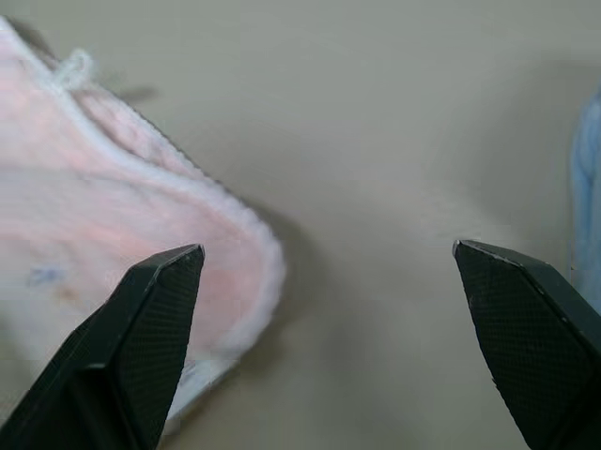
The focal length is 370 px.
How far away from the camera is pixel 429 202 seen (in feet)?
0.615

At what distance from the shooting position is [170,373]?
7.7 centimetres

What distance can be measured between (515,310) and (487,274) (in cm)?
1.3

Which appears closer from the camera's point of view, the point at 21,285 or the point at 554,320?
the point at 554,320

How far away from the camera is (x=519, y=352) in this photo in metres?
0.073

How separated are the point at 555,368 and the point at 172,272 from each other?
7.5 centimetres

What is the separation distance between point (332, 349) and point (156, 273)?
0.085 m

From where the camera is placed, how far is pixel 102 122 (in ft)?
0.785

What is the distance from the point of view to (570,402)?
60 mm

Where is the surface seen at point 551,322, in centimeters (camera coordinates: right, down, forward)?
(4.4, 1.7, 6.4)

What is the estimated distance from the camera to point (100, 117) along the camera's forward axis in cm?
24.2

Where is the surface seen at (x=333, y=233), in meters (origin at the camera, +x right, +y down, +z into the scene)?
(0.017, 0.005, 0.177)

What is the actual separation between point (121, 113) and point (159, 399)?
0.726 ft

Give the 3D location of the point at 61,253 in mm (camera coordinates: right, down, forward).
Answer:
(-119, 16, 185)

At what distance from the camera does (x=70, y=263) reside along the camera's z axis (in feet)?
0.593

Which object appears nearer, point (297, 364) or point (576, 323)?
point (576, 323)

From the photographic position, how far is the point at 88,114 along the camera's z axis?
0.244 m

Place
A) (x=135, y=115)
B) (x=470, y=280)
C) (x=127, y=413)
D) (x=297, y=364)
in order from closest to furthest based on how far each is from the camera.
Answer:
(x=127, y=413)
(x=470, y=280)
(x=297, y=364)
(x=135, y=115)

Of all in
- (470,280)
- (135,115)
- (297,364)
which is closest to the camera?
(470,280)

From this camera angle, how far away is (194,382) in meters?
0.132

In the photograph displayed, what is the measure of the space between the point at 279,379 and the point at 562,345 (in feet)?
0.310

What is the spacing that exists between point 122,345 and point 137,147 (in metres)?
0.188
